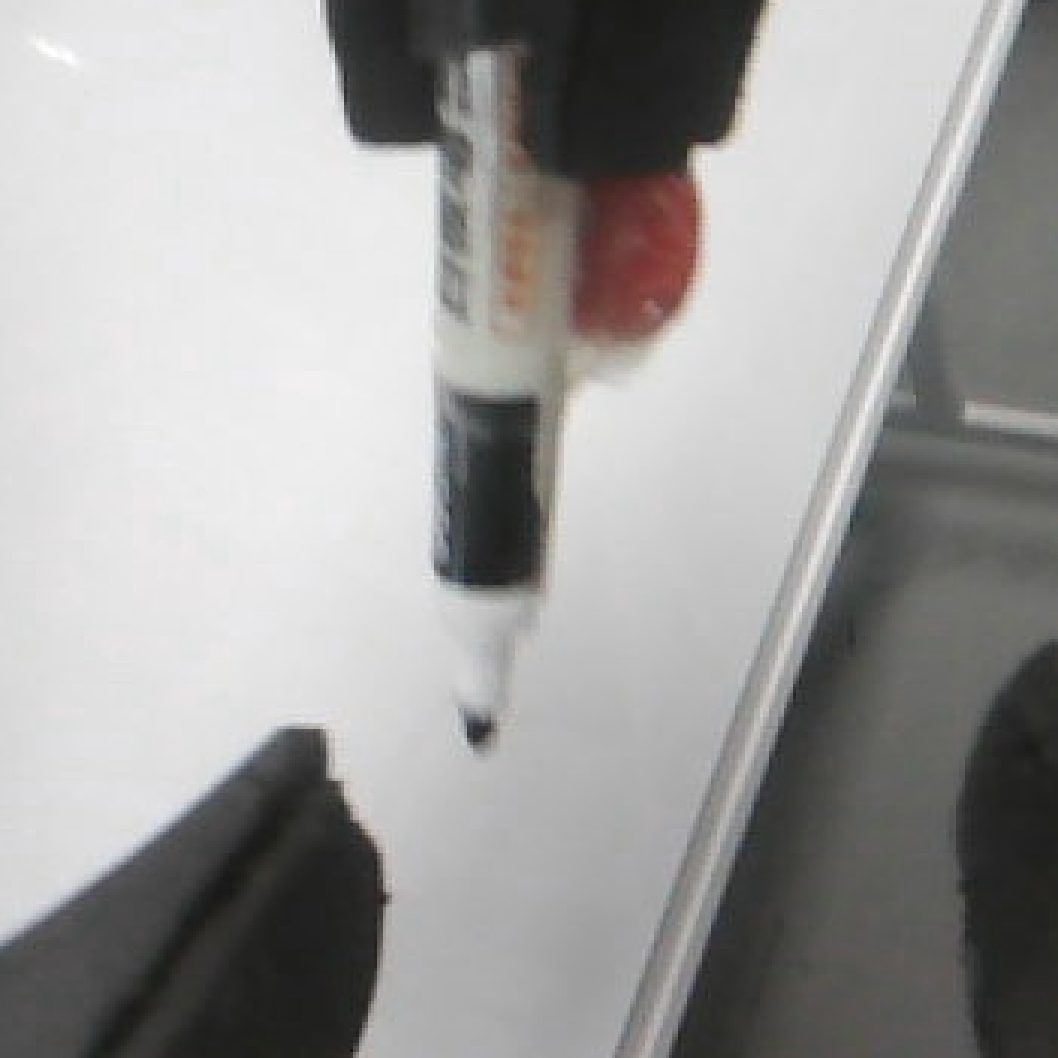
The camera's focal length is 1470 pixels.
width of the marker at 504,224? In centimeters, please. I'd put it at 1.3 cm.
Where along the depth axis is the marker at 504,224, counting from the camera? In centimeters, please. Maybe 14.0 cm.
